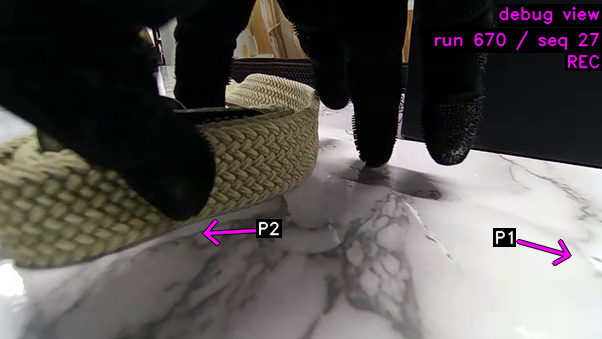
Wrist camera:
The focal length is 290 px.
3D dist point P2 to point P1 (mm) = 112
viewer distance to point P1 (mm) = 82
